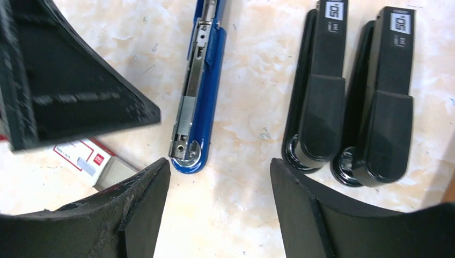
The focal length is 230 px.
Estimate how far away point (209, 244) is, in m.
0.222
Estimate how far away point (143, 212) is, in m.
0.100
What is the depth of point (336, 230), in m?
0.065
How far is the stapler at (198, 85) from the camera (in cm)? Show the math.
Physical size ≈ 3.5 cm
Edges: (183, 82), (217, 89)
Size in pixels = √((217 - 183)² + (89 - 82)²) = 35 px
Distance = focal length · physical size / size in pixels = 230 · 3.5 / 35 = 23.0 cm
